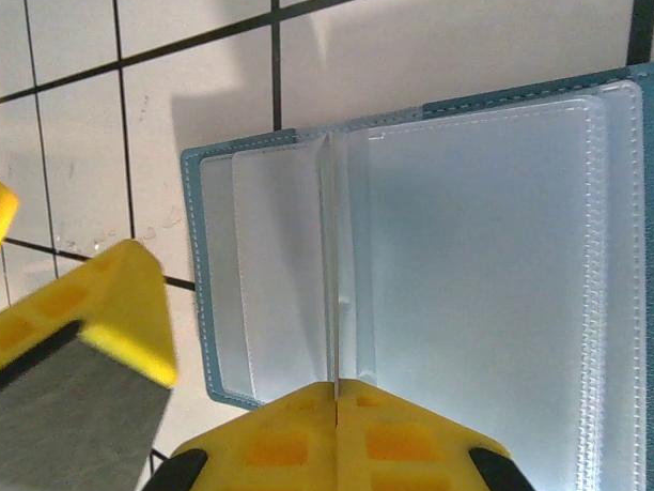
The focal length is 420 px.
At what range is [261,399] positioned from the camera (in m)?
0.17

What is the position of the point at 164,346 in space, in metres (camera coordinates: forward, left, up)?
(0.111, 0.043, -0.027)

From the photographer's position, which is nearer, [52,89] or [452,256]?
[452,256]

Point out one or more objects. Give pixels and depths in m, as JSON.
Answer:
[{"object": "thin sheet", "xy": [332, 265], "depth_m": 0.126}]

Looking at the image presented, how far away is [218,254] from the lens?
6.77 inches

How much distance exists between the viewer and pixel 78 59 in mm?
220

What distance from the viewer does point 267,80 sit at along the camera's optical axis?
145 mm

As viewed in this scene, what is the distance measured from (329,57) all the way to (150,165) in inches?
4.20

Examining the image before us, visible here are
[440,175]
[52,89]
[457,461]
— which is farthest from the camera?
[52,89]

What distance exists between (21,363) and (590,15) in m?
0.14

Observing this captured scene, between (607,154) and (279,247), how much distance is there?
0.10 m

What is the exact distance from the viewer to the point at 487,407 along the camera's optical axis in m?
0.11

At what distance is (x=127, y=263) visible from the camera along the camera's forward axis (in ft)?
0.37

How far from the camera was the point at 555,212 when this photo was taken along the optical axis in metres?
0.10

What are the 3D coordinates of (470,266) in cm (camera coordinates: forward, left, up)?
(10.8, -3.7, -0.5)

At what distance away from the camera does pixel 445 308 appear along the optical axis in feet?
0.37

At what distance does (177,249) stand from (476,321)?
0.13 m

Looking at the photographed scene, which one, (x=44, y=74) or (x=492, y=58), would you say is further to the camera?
(x=44, y=74)
